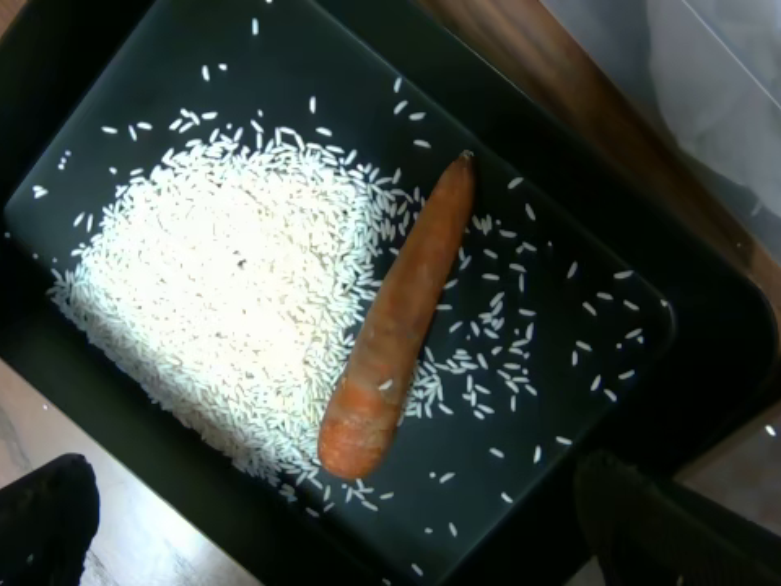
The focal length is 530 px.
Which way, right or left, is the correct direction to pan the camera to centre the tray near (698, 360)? Right
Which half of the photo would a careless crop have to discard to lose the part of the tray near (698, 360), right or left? Right
